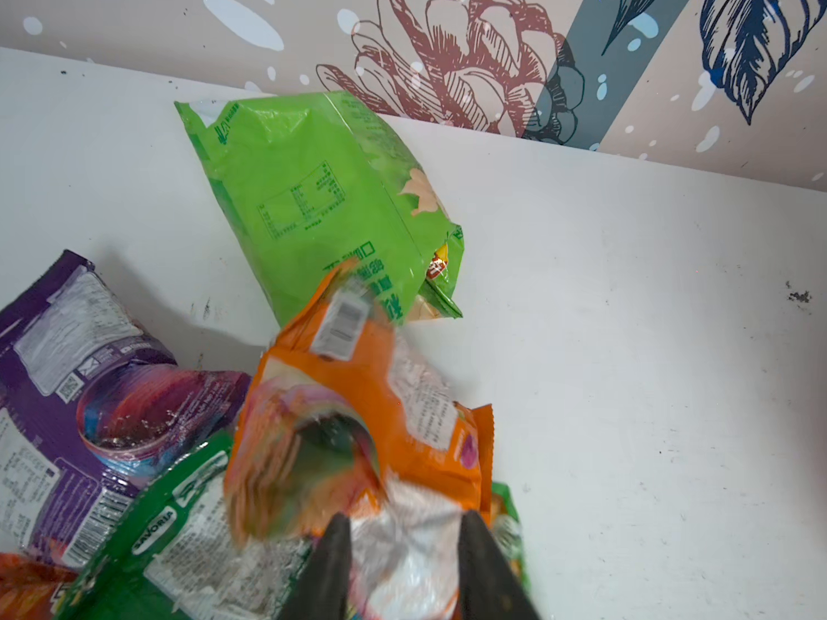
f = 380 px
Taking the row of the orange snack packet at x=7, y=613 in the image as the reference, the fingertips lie above it.
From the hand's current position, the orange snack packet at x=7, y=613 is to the left.
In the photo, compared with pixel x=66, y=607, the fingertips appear higher.
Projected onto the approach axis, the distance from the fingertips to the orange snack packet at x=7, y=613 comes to 3.7cm.
